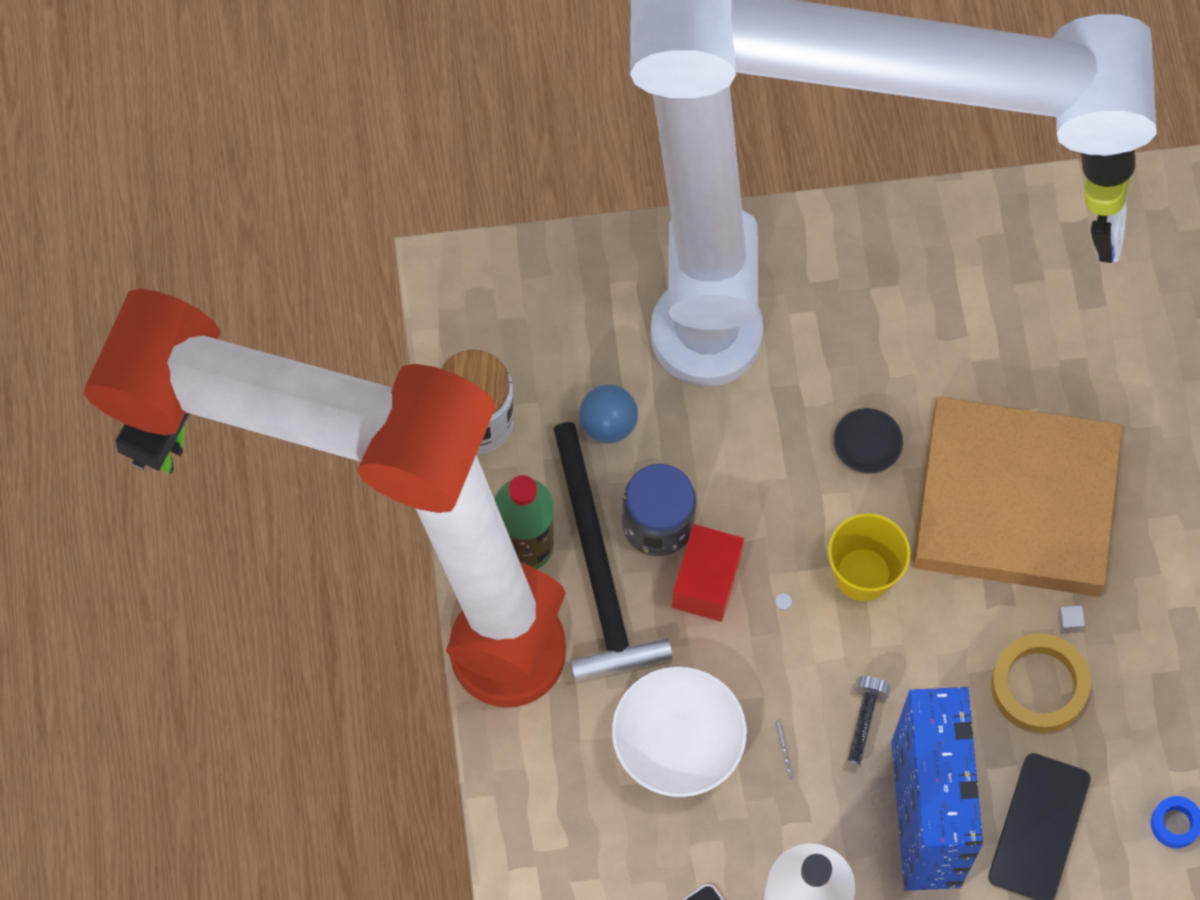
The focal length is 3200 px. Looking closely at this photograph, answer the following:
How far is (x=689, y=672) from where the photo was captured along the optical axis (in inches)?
137.29

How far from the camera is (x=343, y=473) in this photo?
4502 millimetres

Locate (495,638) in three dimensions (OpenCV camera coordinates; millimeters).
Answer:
(-110, 198, 3369)

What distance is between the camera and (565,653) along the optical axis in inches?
138.64

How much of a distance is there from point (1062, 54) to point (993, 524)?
65.4 cm

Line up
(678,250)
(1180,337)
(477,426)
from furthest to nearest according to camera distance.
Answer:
(1180,337) > (678,250) > (477,426)

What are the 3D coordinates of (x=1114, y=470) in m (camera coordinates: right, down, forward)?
(0.574, 0.023, 3.576)

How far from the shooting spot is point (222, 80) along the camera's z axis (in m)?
4.718

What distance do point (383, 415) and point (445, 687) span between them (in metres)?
1.480

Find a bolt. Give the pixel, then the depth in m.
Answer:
[866,712], 3.488 m

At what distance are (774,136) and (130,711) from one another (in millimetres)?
1254

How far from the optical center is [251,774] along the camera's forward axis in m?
4.347

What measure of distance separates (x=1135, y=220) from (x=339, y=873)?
4.607ft

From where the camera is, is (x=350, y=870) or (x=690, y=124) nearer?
(x=690, y=124)

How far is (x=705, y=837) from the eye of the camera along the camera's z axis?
3.463 m

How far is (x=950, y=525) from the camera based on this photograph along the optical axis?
11.650 feet

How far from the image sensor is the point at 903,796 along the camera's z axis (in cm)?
341.1

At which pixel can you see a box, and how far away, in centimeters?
(1018, 496), 356.4 centimeters

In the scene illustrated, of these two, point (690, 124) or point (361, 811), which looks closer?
point (690, 124)
